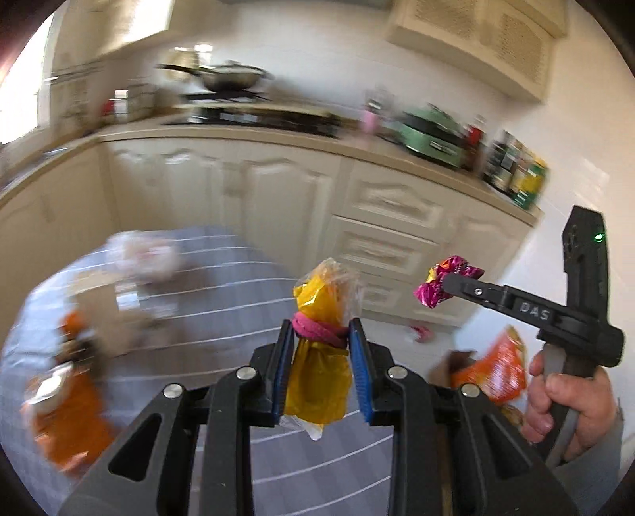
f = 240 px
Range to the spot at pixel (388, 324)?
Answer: Roughly 121.5 centimetres.
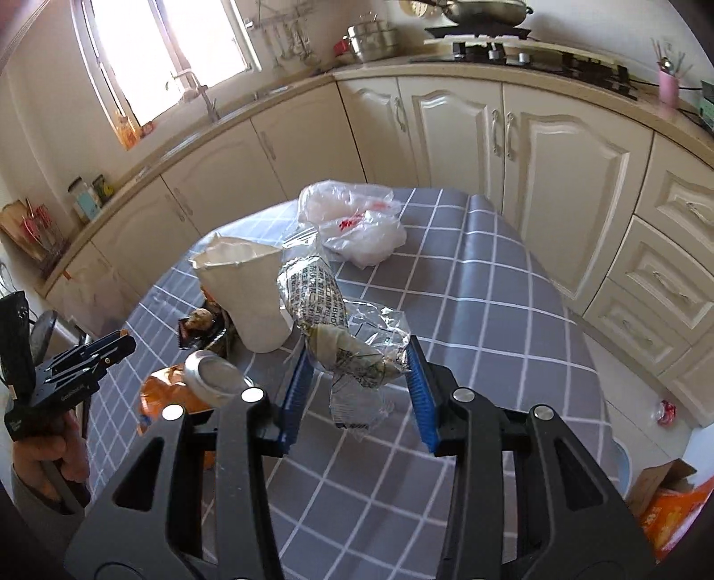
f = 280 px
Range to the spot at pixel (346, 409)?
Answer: Roughly 11.7 centimetres.
